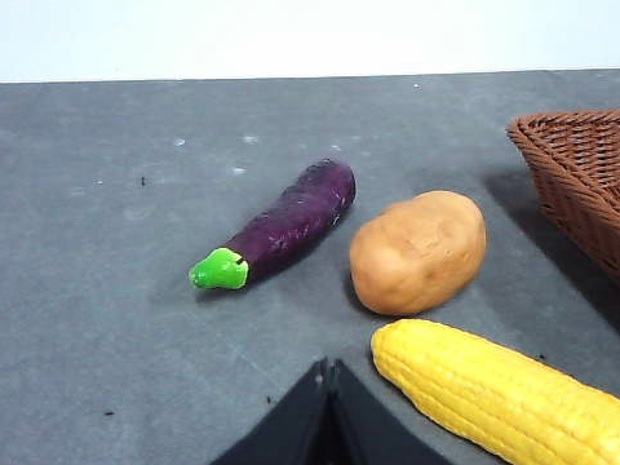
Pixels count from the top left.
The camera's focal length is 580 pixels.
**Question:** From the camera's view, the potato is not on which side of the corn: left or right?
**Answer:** Right.

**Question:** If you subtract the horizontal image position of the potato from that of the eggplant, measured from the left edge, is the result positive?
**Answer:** No.

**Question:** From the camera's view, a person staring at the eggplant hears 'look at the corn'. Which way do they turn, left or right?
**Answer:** Right.

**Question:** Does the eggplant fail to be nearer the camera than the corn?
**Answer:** Yes.

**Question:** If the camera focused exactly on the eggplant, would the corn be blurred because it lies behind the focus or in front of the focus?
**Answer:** In front of the focus.

